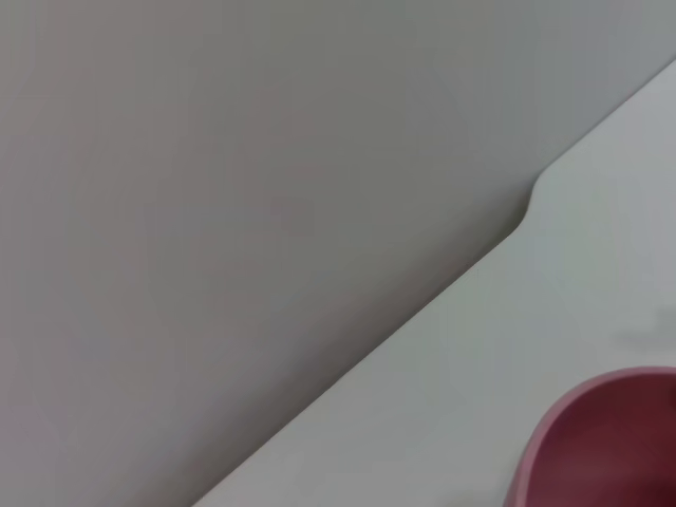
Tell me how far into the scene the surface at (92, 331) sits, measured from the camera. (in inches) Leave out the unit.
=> 12.6
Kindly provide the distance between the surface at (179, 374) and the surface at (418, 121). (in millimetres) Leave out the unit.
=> 201
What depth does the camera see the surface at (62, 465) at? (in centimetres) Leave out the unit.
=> 35.1
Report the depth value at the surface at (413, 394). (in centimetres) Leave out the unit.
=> 38.6
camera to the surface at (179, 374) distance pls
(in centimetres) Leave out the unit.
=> 36.6
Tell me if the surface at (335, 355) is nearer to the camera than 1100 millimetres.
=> yes
